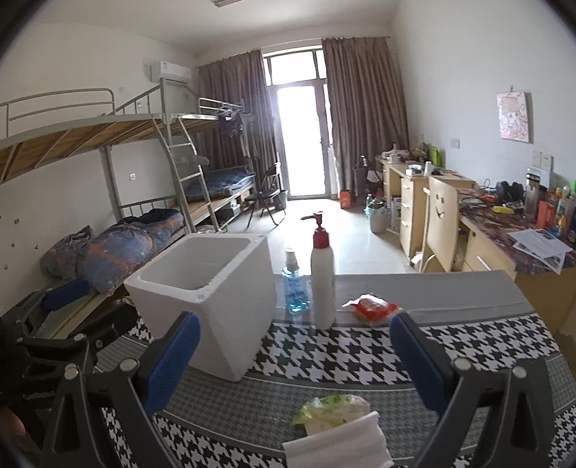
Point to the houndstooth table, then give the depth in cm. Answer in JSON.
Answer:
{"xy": [352, 354], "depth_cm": 32.0}

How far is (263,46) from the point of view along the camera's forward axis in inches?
117.57

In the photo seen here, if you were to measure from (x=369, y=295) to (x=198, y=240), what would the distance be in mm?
332

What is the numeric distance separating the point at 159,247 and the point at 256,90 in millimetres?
2992

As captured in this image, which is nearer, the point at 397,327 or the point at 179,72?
the point at 397,327

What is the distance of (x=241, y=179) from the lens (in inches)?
132.43

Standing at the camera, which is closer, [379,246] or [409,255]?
[409,255]

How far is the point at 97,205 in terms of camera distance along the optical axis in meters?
1.896

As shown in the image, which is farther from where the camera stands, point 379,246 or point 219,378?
point 379,246

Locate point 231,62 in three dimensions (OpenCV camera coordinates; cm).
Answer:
(-96.8, -293.4, 317.6)

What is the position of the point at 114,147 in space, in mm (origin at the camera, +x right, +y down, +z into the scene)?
(-1989, -1020, 2052)

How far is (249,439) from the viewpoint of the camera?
20.7cm

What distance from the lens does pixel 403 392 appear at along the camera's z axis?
23.8 cm

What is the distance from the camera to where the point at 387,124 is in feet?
10.349

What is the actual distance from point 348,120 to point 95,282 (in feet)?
11.863

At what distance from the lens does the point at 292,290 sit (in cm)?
41.9

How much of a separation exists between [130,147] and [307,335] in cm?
302.9

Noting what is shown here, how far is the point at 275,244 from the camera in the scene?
2.526 metres
